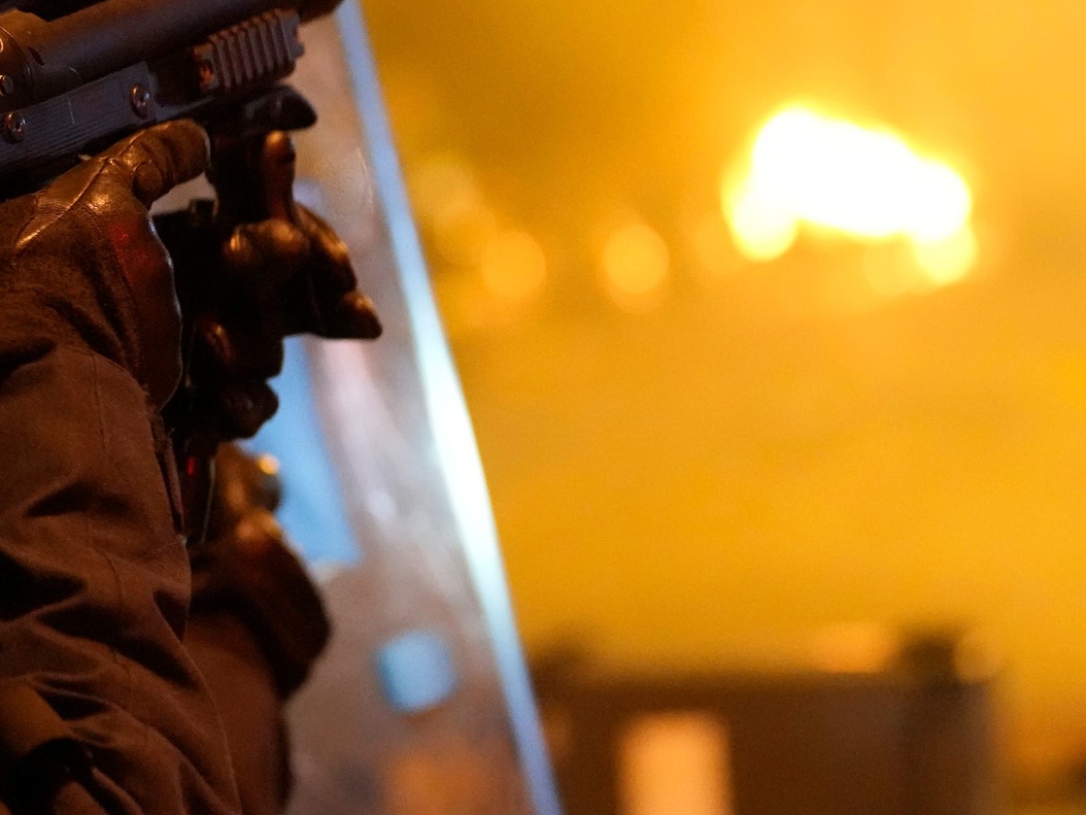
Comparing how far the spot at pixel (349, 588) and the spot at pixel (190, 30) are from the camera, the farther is the spot at pixel (349, 588).
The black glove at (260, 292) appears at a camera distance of 1199 mm.
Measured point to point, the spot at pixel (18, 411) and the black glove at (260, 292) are 195 mm apart.
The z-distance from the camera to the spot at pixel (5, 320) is 1047 mm.
